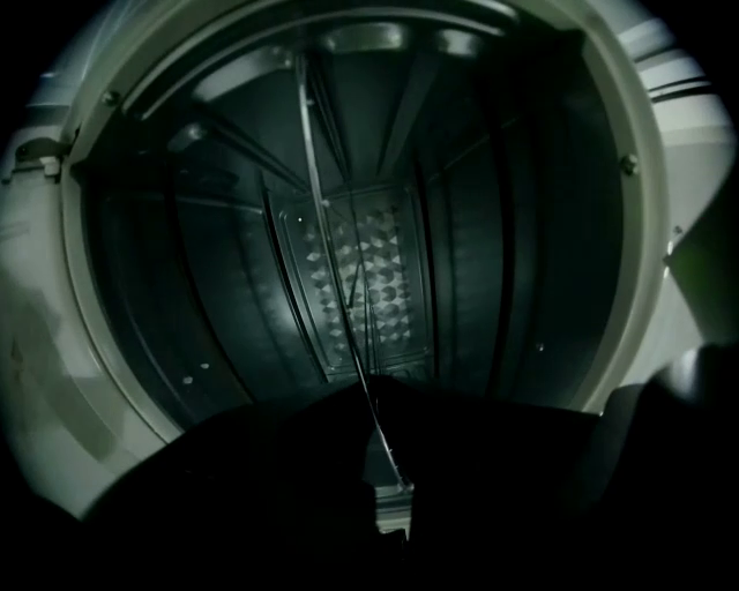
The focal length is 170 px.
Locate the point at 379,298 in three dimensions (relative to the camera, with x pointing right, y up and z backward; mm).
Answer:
(11, -5, -274)

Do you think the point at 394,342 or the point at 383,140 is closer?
the point at 383,140

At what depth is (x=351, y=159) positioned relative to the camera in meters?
0.13

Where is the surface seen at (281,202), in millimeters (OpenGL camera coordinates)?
(-118, 121, -197)

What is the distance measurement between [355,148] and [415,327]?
26.4cm

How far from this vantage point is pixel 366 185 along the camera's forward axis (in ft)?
0.68

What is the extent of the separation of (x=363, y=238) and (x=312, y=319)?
0.15 meters

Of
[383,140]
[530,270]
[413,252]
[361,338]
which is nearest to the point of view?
[530,270]

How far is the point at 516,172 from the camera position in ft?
0.19

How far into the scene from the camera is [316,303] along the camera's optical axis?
268mm

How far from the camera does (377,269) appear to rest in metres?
0.26

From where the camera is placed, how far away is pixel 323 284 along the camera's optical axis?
0.858 feet

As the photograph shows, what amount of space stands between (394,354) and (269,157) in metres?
0.33

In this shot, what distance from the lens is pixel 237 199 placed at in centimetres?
14.0

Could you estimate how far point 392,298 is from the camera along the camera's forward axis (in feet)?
0.90

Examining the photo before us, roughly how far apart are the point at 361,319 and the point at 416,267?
4.74 inches

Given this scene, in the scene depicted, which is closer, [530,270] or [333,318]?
[530,270]
